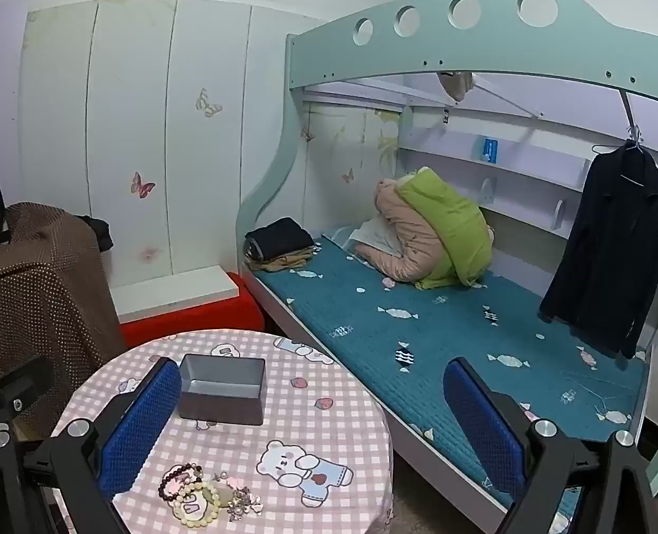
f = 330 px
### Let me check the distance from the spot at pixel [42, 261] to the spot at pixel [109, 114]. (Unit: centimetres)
86.7 centimetres

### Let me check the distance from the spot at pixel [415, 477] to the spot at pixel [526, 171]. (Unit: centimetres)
153.3 centimetres

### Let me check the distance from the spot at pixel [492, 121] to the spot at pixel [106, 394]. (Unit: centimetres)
203.6 centimetres

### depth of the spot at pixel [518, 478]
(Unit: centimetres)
6.1 centimetres

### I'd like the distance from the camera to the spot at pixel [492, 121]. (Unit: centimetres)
156.1 centimetres

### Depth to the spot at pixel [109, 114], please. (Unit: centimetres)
110.9 centimetres

